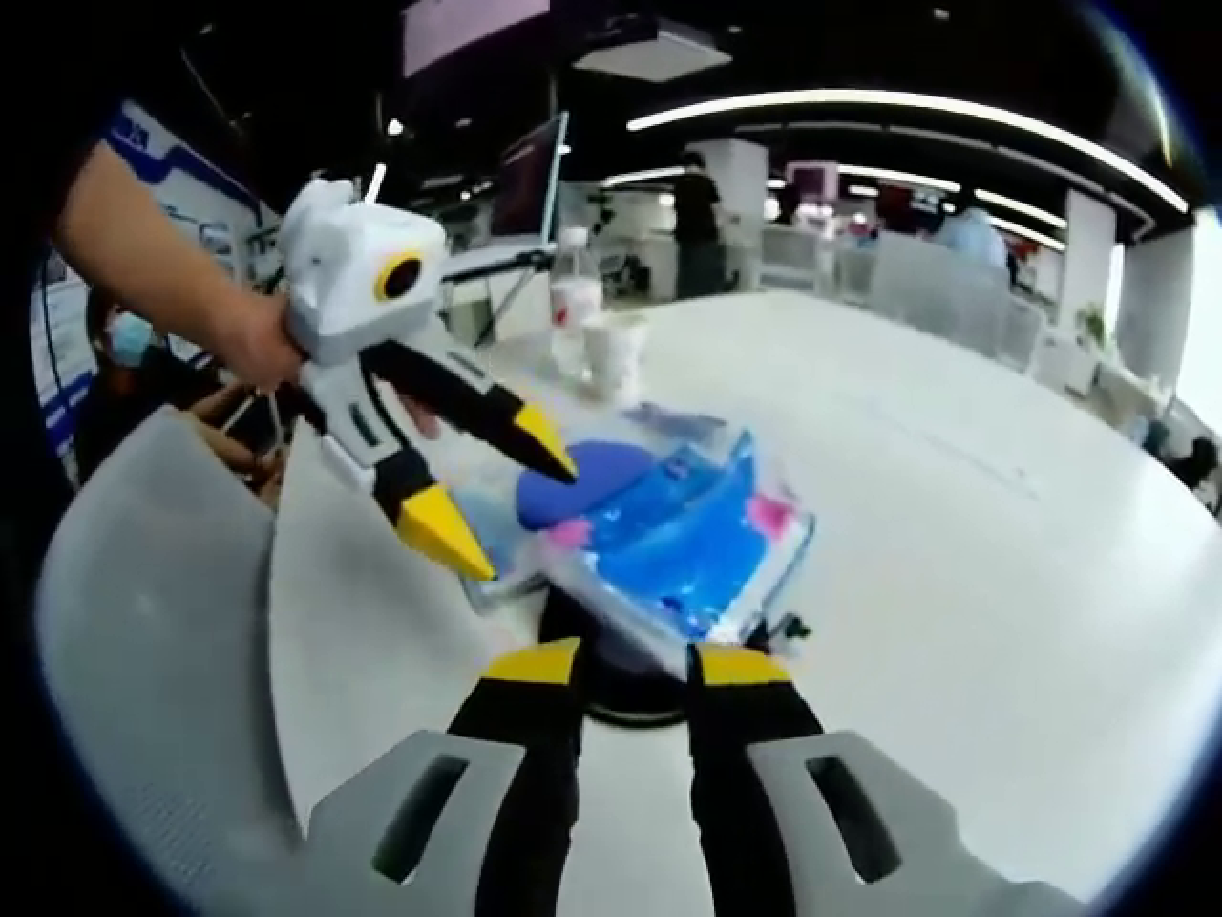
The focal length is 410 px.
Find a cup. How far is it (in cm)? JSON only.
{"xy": [617, 335], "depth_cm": 36.5}
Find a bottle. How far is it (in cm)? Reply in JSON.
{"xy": [575, 272], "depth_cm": 41.0}
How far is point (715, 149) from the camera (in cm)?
402.5
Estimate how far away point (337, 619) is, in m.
0.189
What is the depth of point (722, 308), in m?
0.769
